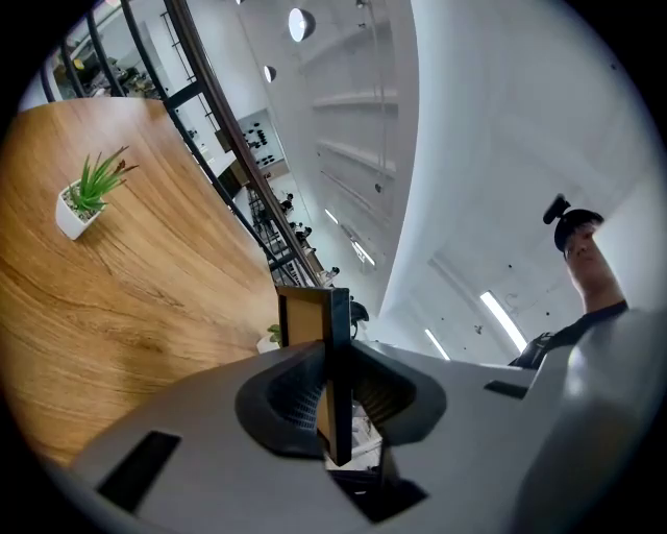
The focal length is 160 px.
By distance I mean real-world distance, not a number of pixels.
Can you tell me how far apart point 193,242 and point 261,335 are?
1.076ft

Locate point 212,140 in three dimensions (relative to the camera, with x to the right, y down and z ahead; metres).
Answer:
(-3.505, -3.603, 3.126)

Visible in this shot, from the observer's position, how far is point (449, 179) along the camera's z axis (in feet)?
4.823

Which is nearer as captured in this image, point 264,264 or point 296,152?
point 264,264

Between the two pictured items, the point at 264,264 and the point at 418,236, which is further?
the point at 418,236

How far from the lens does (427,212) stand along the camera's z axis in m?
1.782

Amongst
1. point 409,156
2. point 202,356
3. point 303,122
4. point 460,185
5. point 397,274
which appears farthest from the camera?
point 303,122

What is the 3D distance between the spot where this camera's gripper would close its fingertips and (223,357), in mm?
289

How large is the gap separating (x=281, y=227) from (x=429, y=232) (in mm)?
2239

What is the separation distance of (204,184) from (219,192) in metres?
0.197

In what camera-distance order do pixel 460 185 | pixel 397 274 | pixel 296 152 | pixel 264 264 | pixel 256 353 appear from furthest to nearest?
pixel 296 152 > pixel 397 274 > pixel 460 185 > pixel 264 264 > pixel 256 353

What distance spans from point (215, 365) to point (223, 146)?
19.377 ft

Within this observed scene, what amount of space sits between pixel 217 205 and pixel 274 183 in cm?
595.7

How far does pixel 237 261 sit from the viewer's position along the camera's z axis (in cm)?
53.7

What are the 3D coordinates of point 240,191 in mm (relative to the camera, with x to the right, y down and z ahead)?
(-3164, -2496, 4597)

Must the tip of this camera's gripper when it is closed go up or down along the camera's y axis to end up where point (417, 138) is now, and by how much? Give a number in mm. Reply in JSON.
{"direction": "up", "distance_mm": 1031}

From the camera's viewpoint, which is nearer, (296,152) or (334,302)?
(334,302)

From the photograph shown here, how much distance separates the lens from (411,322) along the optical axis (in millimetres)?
4549

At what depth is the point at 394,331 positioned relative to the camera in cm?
448.0

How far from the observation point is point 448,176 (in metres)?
1.429

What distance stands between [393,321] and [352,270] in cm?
226.7

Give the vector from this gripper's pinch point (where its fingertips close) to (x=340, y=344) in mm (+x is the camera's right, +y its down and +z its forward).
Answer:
(-4, -1, -14)

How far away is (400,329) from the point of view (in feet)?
14.704

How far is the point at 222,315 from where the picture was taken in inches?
12.42

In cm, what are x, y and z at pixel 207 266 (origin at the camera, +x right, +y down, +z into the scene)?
(-32.6, 0.4, 34.5)

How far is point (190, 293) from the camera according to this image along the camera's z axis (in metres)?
0.245

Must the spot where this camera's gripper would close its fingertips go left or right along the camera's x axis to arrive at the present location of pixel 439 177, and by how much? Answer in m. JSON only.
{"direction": "right", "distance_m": 1.138}
